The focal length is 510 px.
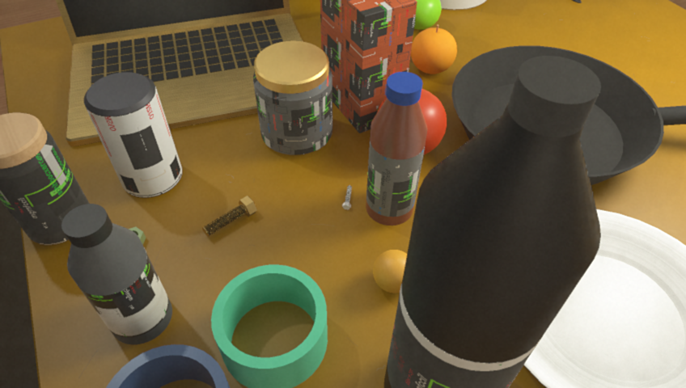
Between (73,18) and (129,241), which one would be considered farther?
(73,18)

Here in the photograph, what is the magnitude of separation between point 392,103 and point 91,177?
36.0cm

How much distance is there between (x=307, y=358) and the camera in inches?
15.93

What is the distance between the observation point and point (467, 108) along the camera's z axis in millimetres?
653

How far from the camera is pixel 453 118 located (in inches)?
25.73

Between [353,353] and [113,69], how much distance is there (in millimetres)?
507

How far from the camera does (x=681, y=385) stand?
421 millimetres

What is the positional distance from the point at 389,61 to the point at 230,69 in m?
0.240

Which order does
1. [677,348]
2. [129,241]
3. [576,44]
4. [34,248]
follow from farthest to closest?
[576,44]
[34,248]
[677,348]
[129,241]

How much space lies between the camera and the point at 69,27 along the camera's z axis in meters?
0.721

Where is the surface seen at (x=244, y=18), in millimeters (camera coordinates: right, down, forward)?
(-149, -267, 782)

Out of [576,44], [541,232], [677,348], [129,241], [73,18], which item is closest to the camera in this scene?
[541,232]

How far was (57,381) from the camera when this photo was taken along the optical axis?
42.7 cm

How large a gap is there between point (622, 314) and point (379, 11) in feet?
1.214

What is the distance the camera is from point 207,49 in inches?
28.67

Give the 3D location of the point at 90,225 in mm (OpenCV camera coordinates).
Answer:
(-176, 22, 358)

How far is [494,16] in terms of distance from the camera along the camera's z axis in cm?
81.8

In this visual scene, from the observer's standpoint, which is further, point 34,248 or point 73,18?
point 73,18

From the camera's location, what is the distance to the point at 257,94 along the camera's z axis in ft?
1.835

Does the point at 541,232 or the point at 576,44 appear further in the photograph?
the point at 576,44

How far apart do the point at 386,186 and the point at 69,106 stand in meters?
0.423

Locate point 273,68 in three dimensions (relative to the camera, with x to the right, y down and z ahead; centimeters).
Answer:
(-7.3, -13.3, 54.3)

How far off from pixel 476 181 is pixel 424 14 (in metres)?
0.595
